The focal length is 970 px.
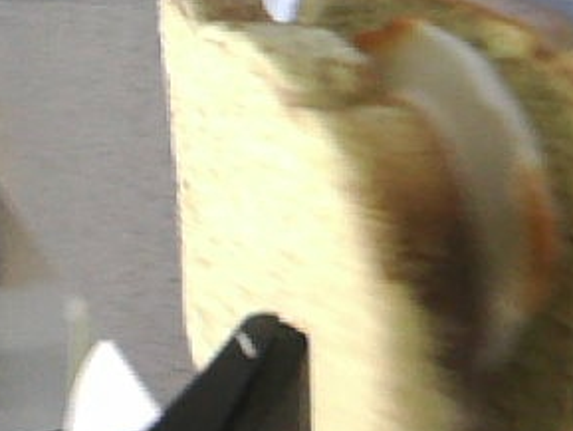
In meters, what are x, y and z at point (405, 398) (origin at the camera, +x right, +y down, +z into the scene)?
(0.019, 0.029, 0.156)

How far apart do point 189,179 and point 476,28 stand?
70mm

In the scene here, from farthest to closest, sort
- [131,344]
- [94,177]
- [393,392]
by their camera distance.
[94,177]
[131,344]
[393,392]

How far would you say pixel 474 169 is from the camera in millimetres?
171

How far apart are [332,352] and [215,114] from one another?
57 millimetres

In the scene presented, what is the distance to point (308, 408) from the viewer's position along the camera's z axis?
0.402 ft

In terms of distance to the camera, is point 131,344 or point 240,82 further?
point 131,344

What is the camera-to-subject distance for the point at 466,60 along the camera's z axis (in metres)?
0.182

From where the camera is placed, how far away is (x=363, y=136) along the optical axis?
15.8 centimetres

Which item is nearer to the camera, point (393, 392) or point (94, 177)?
point (393, 392)

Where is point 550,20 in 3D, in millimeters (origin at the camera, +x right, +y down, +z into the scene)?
(52, -38, 185)

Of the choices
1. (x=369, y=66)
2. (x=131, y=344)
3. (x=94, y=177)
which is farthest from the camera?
(x=94, y=177)

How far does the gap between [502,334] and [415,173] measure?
3.8cm

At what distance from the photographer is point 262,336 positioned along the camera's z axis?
0.355ft

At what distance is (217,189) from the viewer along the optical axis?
0.201m

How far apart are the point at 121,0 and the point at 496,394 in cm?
32.9

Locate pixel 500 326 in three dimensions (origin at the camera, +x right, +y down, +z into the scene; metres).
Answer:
(0.038, 0.020, 0.175)

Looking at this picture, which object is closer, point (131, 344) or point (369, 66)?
point (369, 66)

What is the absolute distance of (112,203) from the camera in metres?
0.485

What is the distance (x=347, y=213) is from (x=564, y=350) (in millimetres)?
51

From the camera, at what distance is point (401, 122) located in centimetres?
16.3

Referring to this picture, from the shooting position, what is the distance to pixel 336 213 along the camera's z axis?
158 mm
